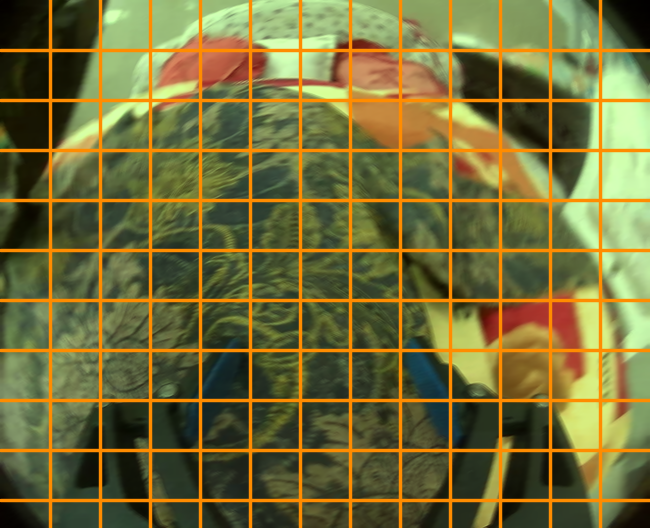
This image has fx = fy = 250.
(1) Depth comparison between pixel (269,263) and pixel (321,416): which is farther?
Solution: That would be pixel (269,263).
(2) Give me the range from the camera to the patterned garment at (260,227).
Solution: Roughly 14.6 cm from the viewpoint.
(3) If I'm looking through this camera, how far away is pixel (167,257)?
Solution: I'd say 13.0 cm.
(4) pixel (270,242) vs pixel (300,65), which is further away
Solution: Pixel (300,65) is the farther one.
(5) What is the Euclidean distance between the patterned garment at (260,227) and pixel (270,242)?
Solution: Best guess: 1.4 cm.
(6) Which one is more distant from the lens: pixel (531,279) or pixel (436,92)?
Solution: Pixel (436,92).
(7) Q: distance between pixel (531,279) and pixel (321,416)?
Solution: That's roughly 21.7 cm.
